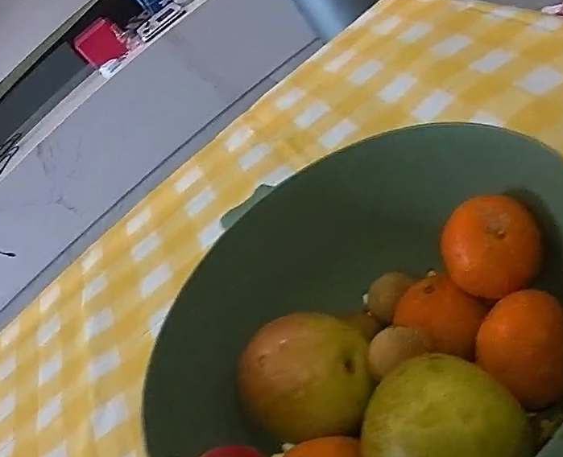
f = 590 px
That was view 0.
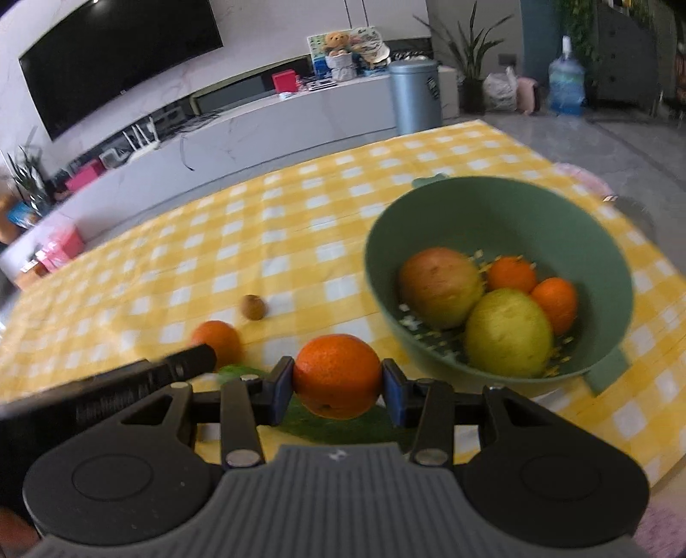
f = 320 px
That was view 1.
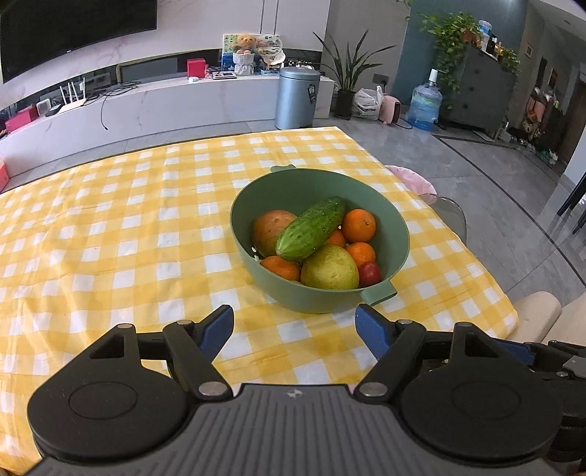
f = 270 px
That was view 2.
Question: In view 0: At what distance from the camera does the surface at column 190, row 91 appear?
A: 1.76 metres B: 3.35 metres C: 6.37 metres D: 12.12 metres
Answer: A

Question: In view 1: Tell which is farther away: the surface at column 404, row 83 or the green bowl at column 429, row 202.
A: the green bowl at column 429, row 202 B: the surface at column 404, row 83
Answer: B

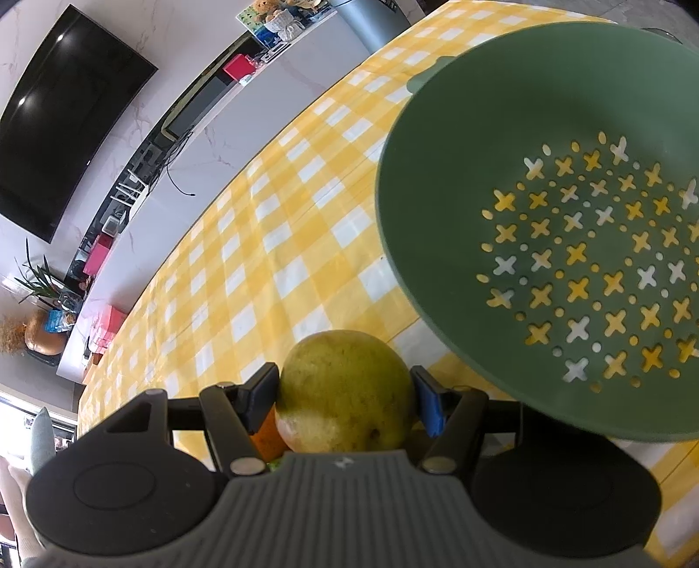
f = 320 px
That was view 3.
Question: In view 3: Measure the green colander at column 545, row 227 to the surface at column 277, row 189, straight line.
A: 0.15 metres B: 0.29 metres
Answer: B

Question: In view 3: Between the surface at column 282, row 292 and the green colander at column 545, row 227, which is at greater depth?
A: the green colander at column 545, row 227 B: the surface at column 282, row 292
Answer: B

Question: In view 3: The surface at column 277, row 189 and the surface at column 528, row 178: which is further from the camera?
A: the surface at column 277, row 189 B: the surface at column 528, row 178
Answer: A

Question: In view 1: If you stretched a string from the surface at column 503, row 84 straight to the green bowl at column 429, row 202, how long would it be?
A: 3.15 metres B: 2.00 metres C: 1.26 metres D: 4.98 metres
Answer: B

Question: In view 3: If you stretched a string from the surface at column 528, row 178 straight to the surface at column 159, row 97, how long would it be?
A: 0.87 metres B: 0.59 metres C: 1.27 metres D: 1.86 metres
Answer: D

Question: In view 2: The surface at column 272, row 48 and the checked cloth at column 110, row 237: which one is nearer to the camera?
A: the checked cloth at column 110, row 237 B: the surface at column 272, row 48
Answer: A

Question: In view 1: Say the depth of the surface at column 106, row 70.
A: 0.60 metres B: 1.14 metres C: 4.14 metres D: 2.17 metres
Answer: B

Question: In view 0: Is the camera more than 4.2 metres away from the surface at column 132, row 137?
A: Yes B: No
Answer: B

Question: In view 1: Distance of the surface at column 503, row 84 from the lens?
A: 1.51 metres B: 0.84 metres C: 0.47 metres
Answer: A

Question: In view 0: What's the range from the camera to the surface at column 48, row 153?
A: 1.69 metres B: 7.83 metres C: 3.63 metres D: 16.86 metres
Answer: A

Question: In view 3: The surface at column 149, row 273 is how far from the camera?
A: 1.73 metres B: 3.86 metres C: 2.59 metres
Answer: A

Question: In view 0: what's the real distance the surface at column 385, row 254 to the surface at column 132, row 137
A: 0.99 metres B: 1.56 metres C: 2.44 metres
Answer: B

